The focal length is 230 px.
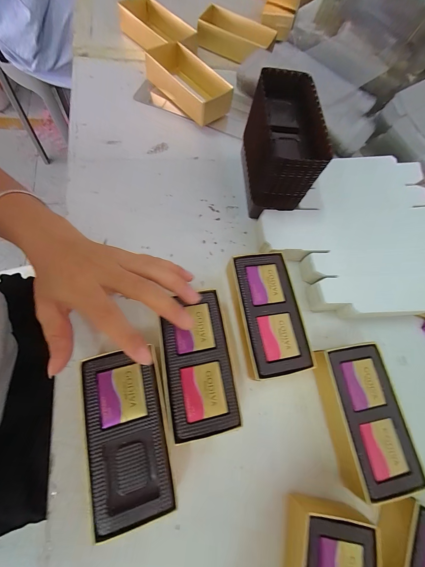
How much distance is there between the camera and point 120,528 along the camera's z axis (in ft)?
0.484

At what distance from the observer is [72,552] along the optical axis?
16.4 cm

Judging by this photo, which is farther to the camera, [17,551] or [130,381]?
[17,551]

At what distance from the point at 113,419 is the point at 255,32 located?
0.577 metres

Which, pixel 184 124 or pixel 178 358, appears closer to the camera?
pixel 178 358

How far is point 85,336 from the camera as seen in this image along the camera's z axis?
214mm

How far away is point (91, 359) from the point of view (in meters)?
0.180

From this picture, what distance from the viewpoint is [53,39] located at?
2.218 feet

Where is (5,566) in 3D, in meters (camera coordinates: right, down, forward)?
(-0.597, 0.815, 0.658)

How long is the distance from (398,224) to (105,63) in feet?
1.512

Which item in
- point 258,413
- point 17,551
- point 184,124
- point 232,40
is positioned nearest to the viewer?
point 258,413

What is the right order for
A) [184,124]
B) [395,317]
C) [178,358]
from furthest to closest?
[184,124] > [395,317] > [178,358]

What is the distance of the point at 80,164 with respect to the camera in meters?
0.278

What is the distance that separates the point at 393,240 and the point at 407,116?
7.44 inches

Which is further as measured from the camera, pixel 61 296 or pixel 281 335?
pixel 281 335

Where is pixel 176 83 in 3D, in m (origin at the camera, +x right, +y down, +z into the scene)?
(-0.047, -0.256, 0.298)

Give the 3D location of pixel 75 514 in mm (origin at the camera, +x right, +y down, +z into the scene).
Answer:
(-103, 174, 172)

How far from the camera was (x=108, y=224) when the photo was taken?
25.4 cm

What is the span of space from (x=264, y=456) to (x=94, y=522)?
13.2 centimetres

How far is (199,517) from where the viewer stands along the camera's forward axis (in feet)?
0.586

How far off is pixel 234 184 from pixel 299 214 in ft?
0.302

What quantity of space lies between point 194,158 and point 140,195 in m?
0.092

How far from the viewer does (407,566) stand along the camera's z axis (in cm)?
16.4
